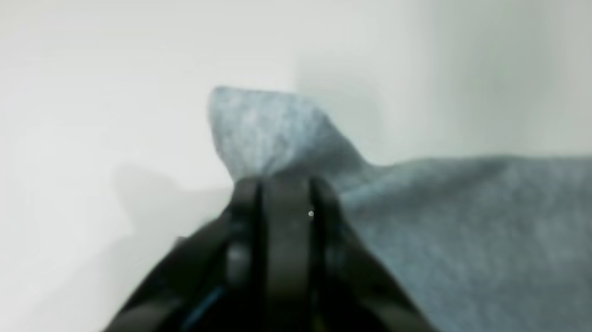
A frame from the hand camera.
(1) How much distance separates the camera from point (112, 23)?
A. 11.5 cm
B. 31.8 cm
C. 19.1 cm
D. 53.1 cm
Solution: C
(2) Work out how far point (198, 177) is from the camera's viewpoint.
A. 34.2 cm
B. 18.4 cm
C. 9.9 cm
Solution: B
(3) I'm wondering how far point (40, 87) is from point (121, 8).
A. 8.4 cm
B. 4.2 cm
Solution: B
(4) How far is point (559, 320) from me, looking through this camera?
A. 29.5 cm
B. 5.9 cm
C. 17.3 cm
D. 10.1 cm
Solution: C
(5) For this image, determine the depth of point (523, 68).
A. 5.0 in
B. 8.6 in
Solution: B
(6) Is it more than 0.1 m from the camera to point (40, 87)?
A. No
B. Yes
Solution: B
